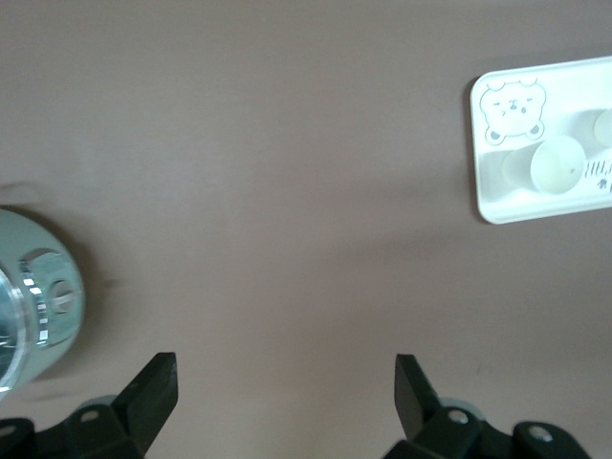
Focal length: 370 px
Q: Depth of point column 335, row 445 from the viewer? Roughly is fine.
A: Approx. 24 inches.
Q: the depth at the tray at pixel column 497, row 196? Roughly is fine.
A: Approx. 22 inches.
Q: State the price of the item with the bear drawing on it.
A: Can't tell from the photo
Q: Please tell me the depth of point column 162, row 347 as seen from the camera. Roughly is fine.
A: Approx. 22 inches.
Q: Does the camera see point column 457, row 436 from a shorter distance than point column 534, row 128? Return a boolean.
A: True
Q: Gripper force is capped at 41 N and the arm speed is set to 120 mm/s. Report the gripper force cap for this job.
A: The gripper force is capped at 41 N.
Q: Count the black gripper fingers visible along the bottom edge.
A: Two
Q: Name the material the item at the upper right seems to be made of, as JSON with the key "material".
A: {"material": "plastic"}
